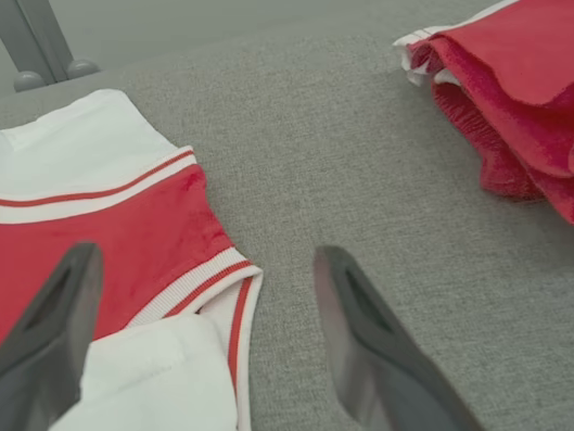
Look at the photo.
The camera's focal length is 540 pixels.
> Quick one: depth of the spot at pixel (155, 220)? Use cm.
Depth: 24.3 centimeters.
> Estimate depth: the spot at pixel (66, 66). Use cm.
Close to 65.5 centimeters.
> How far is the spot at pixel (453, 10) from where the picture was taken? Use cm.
Depth: 37.7 centimeters.
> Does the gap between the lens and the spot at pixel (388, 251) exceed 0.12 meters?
Yes
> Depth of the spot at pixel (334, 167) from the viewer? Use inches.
The spot at pixel (334, 167) sits about 10.6 inches away.
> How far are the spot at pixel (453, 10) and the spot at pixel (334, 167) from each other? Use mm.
Estimated: 178 millimeters.
